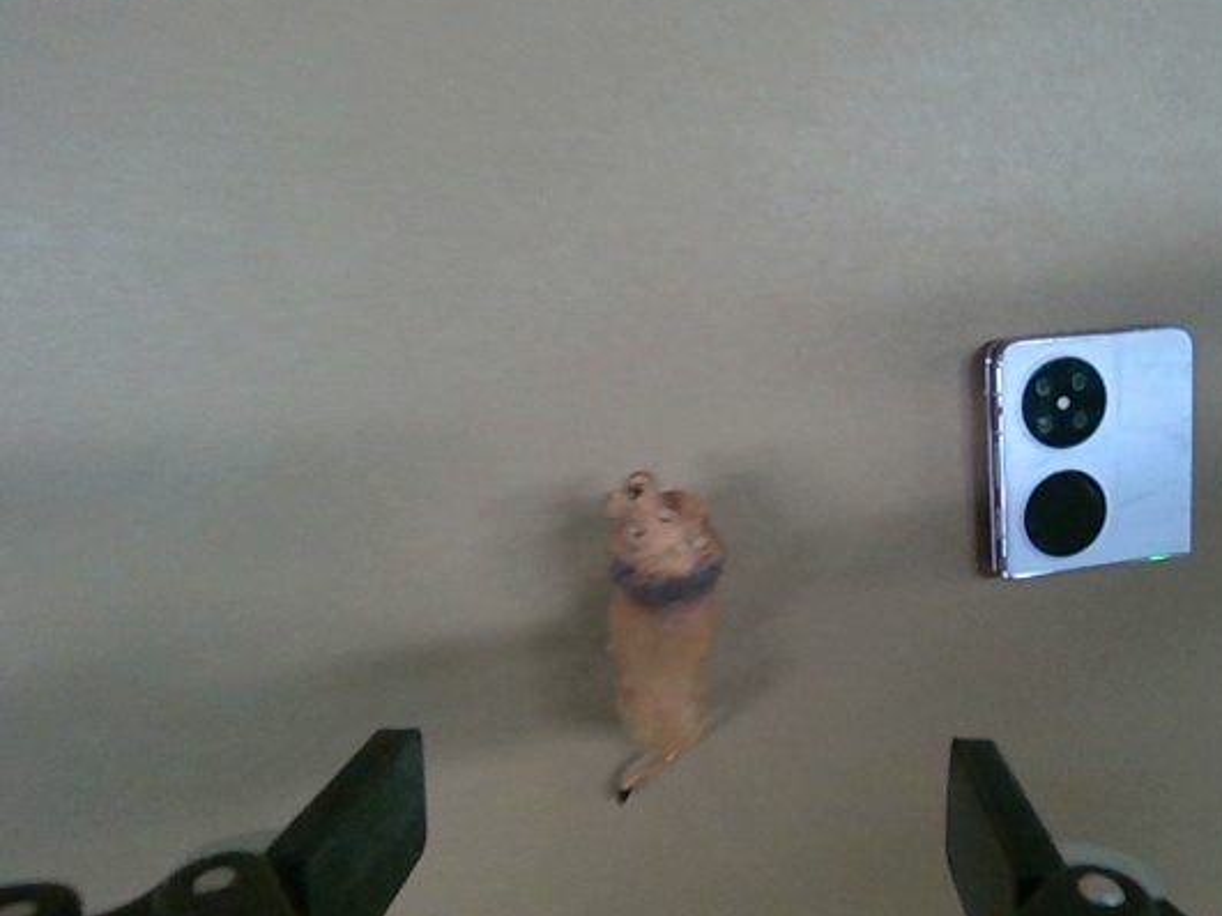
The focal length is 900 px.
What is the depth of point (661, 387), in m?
0.301
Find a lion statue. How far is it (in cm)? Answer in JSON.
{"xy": [657, 629], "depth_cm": 26.0}
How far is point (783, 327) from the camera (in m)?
0.304
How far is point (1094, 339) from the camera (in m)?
0.308
